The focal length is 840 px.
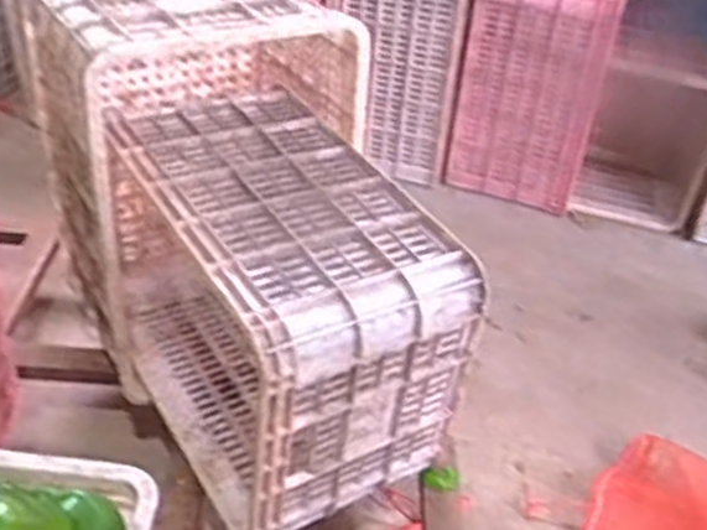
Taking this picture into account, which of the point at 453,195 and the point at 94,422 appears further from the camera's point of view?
the point at 453,195

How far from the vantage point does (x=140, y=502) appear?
684mm

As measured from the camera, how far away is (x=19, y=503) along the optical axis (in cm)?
60.8

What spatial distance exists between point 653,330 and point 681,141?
0.935 feet

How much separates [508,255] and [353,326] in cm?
68.2

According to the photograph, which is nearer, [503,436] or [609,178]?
[503,436]

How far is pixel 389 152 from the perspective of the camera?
146.6cm

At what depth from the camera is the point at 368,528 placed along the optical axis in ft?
3.53

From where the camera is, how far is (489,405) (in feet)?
3.92

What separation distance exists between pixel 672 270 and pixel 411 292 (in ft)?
1.97

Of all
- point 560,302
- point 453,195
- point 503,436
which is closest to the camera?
point 503,436

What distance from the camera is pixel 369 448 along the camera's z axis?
93.4cm

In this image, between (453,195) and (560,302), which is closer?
(560,302)

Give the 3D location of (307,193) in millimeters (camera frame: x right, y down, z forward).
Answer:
(-51, -80, 942)

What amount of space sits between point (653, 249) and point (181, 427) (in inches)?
29.96

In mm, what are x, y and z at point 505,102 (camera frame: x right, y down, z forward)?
(244, -261, 1336)

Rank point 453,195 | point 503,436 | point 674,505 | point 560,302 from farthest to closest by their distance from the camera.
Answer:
point 453,195
point 560,302
point 503,436
point 674,505

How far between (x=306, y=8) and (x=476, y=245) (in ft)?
1.99

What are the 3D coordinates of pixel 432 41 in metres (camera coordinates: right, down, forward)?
(0.128, -0.360, 1.348)

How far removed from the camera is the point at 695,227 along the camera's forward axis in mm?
1275

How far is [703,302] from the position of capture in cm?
124.2

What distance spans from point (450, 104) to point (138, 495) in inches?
35.26

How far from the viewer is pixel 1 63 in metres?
1.71
